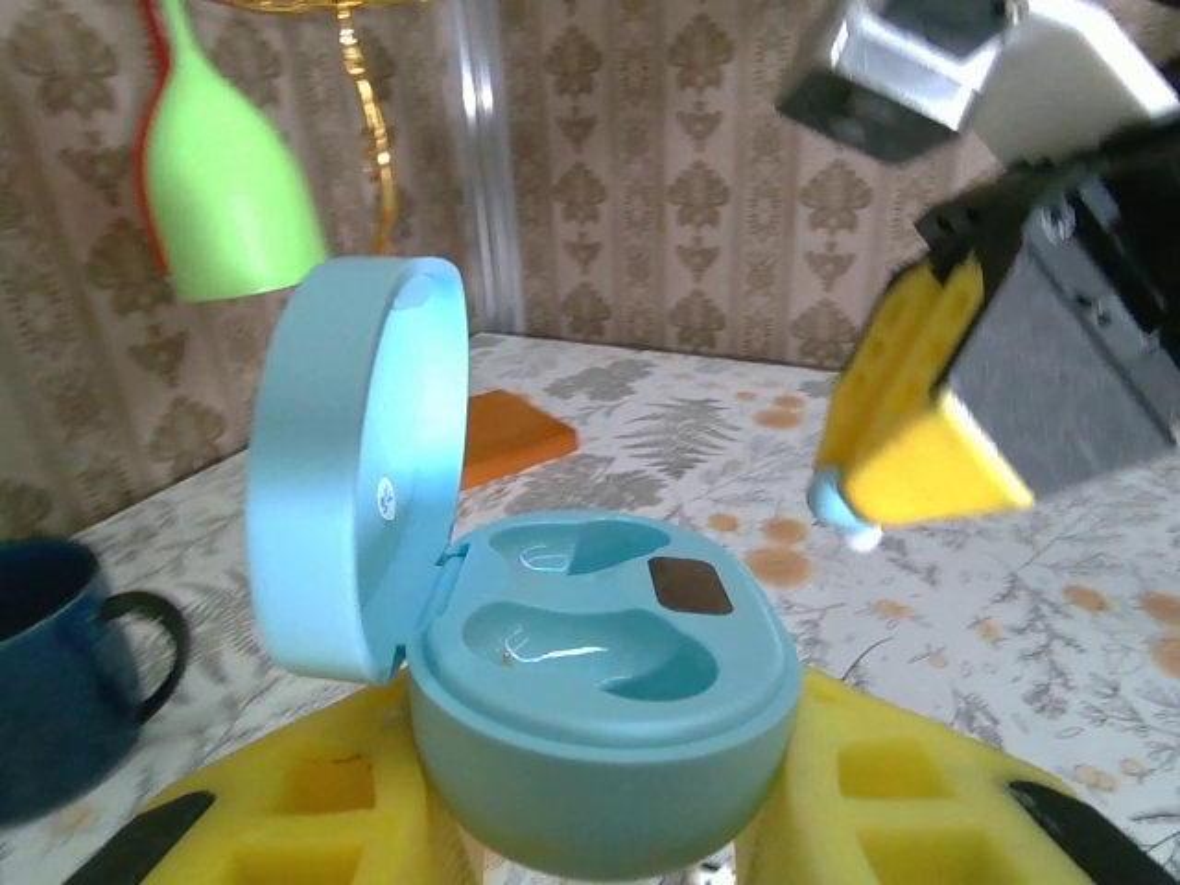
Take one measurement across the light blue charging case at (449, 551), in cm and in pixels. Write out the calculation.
Real size ≈ 5.6 cm
Edges: (267, 364), (729, 840)
Size in the image = sqrt((729 - 267)^2 + (840 - 364)^2) = 663 px
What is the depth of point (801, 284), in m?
0.747
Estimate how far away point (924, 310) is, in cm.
18.6
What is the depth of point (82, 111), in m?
0.474
